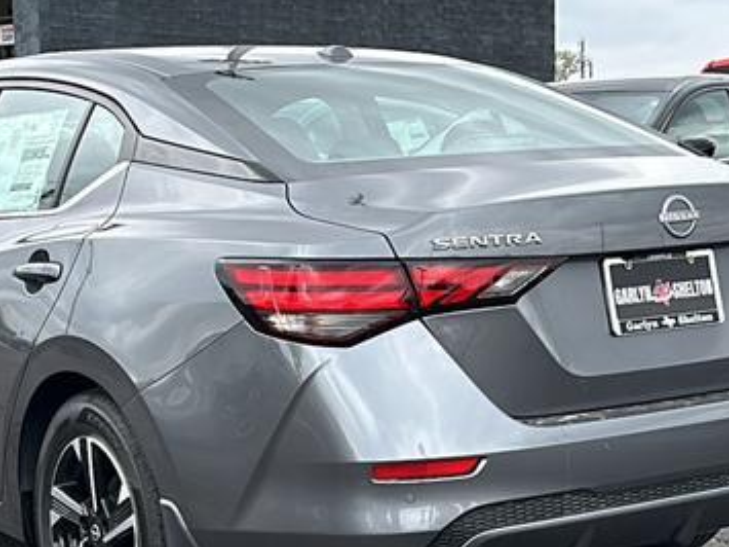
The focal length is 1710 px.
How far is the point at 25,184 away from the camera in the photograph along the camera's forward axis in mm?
4806

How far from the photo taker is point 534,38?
34.4m

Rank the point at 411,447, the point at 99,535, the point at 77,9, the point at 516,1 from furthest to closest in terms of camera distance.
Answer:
1. the point at 516,1
2. the point at 77,9
3. the point at 99,535
4. the point at 411,447

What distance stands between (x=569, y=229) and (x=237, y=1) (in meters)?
25.1

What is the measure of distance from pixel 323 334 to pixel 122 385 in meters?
0.64

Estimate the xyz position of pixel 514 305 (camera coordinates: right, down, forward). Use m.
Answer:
(0.33, 0.07, 3.76)

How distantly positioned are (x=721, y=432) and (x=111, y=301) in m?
1.48

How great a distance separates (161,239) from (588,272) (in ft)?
3.38

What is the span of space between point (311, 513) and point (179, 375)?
464mm

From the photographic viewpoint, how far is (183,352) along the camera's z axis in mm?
3901

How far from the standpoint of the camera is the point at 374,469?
3631 mm

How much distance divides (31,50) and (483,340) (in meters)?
22.4

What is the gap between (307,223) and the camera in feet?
12.5

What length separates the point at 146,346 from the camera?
13.1ft

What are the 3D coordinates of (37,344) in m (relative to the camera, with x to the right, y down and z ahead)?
(-0.84, 0.18, 4.37)

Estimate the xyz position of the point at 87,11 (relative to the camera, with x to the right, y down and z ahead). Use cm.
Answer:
(-415, -391, 2563)

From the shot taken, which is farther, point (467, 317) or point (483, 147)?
point (483, 147)

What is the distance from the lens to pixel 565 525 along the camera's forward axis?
12.2ft

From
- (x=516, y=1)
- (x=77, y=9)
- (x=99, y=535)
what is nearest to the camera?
(x=99, y=535)

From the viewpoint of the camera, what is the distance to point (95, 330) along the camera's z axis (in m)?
4.16

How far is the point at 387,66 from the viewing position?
501 centimetres

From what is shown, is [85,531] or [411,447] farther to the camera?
[85,531]

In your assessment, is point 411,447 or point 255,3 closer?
point 411,447
